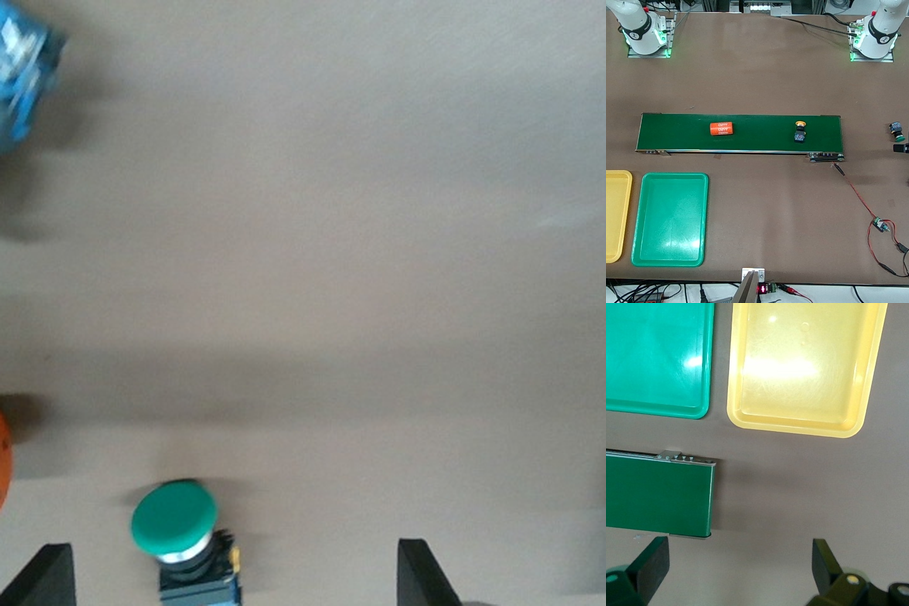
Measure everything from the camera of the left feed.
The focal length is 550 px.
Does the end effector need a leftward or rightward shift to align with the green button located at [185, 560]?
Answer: left
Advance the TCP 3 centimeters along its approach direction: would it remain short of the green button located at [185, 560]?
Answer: yes
